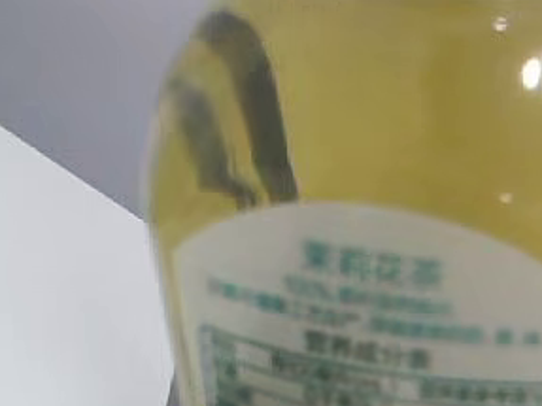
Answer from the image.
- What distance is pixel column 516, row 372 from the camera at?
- About 8.7 cm from the camera.
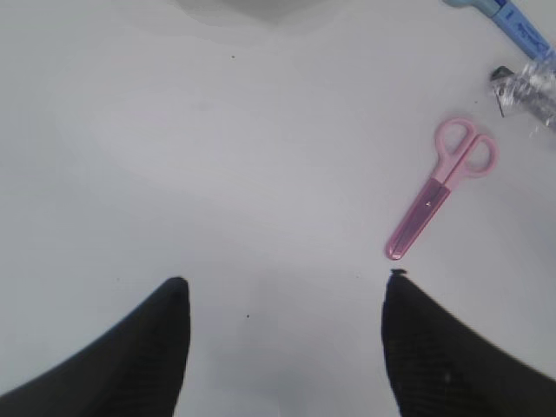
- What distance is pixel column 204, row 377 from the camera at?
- About 30.4 cm from the camera.
